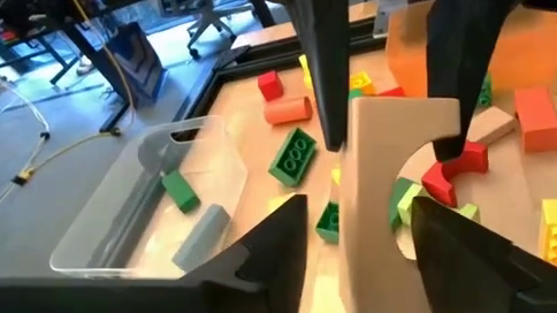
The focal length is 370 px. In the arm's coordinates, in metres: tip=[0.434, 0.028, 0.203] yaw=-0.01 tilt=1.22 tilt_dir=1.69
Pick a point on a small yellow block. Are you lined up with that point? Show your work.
Small yellow block: pixel (360, 82)
Spot straight below the gripper: (350, 214)
Offset right in the image ≈ -0.013 m (measured in the arm's xy plane; from this camera angle, the point appears right of the landing spot)
Offset up in the image ≈ 0.355 m
Image right, in the arm's axes = (cos(yaw), sin(yaw)) = (cos(-0.01), sin(-0.01)) = (1.000, -0.010)
Image up, in the arm's axes = (-sin(yaw), cos(yaw)) = (0.010, 1.000)
Move = offset right × image right + offset up × image up = -0.013 × (1.000, -0.010) + 0.355 × (0.010, 1.000) = (-0.009, 0.355) m
Target = tip + move = (0.434, 0.028) + (-0.009, 0.355) = (0.425, 0.383) m
Length of the move = √((-0.009)² + 0.355²) = 0.355 m
Lined up (within 0.02 m)? 0.355 ≥ 0.02, so no
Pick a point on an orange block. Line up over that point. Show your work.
Orange block: pixel (539, 121)
Spot straight below the gripper: (350, 214)
Offset right in the image ≈ 0.141 m
Offset up in the image ≈ 0.199 m
Image right, in the arm's axes = (cos(yaw), sin(yaw)) = (cos(-0.01), sin(-0.01)) = (1.000, -0.010)
Image up, in the arm's axes = (-sin(yaw), cos(yaw)) = (0.010, 1.000)
Move = offset right × image right + offset up × image up = 0.141 × (1.000, -0.010) + 0.199 × (0.010, 1.000) = (0.143, 0.198) m
Target = tip + move = (0.434, 0.028) + (0.143, 0.198) = (0.577, 0.226) m
Length of the move = √(0.143² + 0.198²) = 0.244 m
Lined up before moving (within 0.02 m)? 0.244 ≥ 0.02, so no
